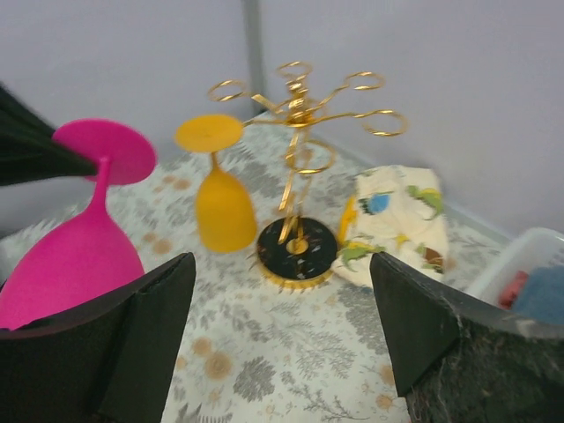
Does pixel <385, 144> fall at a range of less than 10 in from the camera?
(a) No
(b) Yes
(a) No

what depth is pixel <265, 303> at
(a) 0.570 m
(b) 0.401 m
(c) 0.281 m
(a) 0.570 m

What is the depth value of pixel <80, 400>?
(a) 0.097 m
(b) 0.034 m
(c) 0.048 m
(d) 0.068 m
(d) 0.068 m

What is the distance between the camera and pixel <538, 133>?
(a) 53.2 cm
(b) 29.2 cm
(a) 53.2 cm

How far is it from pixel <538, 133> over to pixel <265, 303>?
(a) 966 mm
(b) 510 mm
(b) 510 mm

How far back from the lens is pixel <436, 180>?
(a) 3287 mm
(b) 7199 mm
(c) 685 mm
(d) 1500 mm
(c) 685 mm

